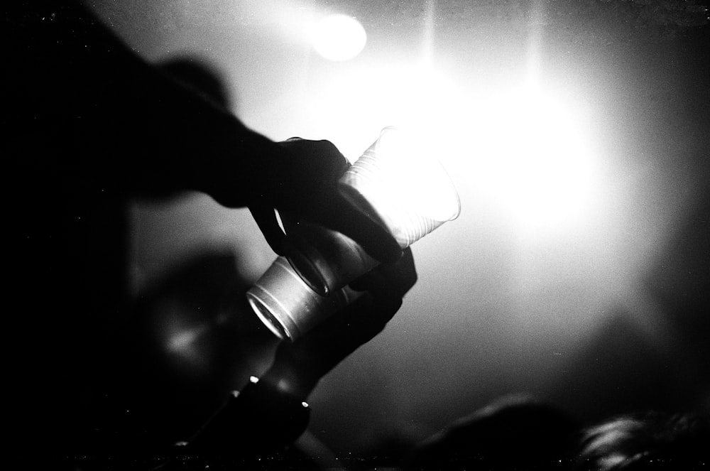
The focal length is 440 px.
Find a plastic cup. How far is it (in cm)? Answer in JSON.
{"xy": [380, 197], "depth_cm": 28.3}
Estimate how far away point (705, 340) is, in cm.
35.9
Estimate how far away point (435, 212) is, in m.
0.297
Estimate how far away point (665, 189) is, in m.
0.351
